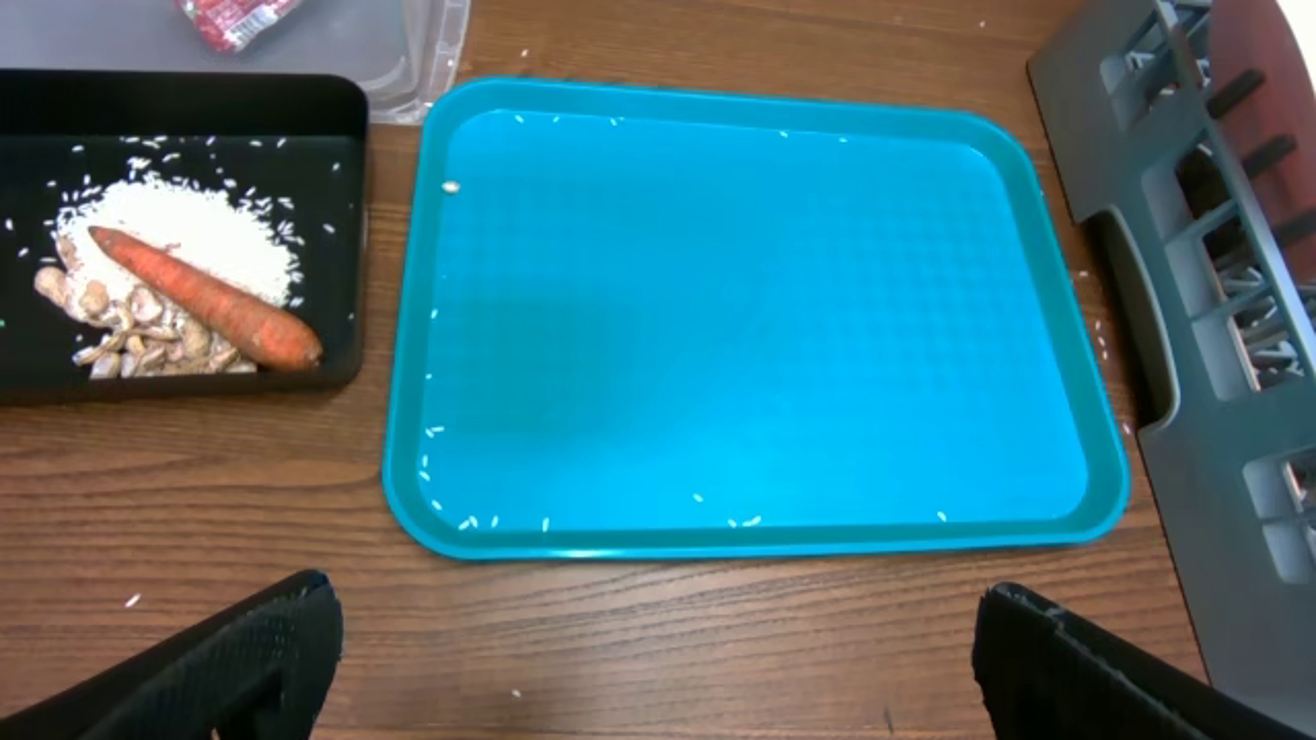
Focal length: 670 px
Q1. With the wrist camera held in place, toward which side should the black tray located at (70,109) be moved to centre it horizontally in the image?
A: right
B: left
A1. A

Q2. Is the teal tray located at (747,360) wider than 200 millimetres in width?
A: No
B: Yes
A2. B

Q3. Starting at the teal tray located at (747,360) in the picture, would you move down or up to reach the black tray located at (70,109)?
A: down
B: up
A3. B

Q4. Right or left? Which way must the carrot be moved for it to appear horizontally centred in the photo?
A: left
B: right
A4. B

